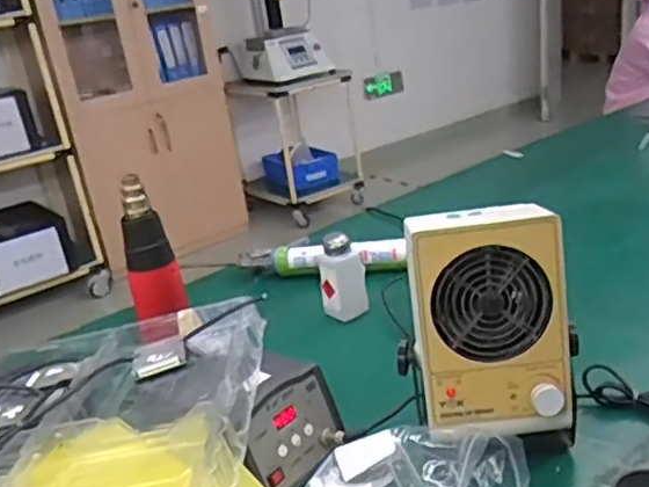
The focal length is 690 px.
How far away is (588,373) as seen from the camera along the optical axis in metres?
0.752

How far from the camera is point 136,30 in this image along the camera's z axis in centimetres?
269.9

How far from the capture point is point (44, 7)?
247.3 cm

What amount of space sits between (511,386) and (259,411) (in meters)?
0.247

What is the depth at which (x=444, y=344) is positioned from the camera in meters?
0.644

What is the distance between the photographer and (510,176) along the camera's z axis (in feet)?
4.783

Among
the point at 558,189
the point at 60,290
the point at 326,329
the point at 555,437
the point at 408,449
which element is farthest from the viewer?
the point at 60,290

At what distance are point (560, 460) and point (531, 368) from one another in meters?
0.110

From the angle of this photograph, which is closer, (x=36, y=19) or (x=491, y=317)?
(x=491, y=317)

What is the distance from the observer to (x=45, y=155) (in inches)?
103.33

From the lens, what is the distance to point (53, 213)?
2787mm

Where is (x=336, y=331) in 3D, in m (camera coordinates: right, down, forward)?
(0.019, 0.130, 1.011)

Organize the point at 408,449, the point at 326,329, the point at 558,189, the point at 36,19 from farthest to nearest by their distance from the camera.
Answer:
the point at 36,19 > the point at 558,189 > the point at 326,329 > the point at 408,449

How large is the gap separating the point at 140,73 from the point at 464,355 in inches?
94.23

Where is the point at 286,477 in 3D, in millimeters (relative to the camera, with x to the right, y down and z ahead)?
(-37, 236, 685)

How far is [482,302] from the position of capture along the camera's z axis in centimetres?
64.1

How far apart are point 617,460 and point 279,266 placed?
2.124ft

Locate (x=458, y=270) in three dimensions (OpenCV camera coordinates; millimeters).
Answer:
(126, 26, 643)

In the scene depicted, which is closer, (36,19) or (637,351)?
(637,351)

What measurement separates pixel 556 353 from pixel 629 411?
0.160 metres

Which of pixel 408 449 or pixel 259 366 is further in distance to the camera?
pixel 259 366

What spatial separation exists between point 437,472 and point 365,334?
38.7 centimetres

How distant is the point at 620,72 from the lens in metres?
2.251
